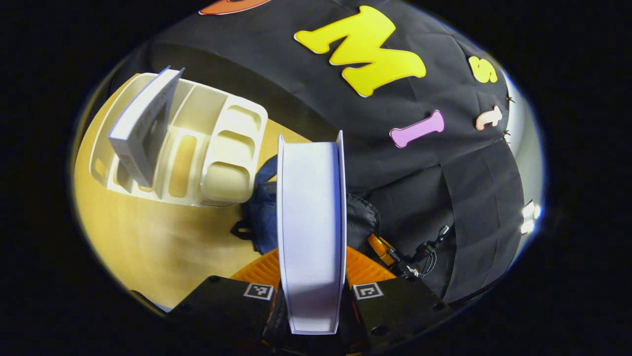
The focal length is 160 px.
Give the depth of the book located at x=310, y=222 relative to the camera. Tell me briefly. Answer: Roughly 9.4 cm from the viewpoint.
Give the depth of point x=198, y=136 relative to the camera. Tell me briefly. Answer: Roughly 30.2 cm from the viewpoint.
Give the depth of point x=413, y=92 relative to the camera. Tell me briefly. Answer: Roughly 38.7 cm from the viewpoint.
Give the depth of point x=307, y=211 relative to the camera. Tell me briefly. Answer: Roughly 9.6 cm from the viewpoint.
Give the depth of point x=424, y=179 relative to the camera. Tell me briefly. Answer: Roughly 80.5 cm from the viewpoint.
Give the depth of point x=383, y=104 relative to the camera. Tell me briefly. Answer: Roughly 46.5 cm from the viewpoint.
